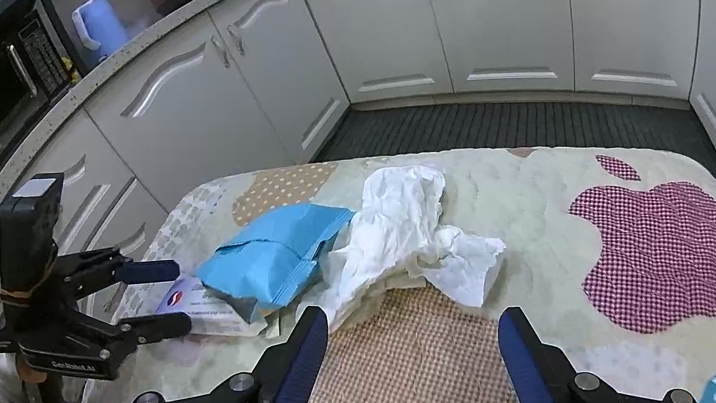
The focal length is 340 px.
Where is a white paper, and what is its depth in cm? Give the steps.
Position in the image: (397, 237)
Opposite edges: (348, 233), (482, 302)
Size in the image = √((482 - 348)² + (302 - 233)²) = 151 px
True size ≈ 8.4 cm
Distance from the camera = focal length × true size / size in the image = 340 × 8.4 / 151 = 18.9 cm
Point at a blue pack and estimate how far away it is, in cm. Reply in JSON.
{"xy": [270, 260], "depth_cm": 17.2}
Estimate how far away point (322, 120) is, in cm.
123.8
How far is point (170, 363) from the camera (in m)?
0.22
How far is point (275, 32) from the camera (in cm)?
92.8
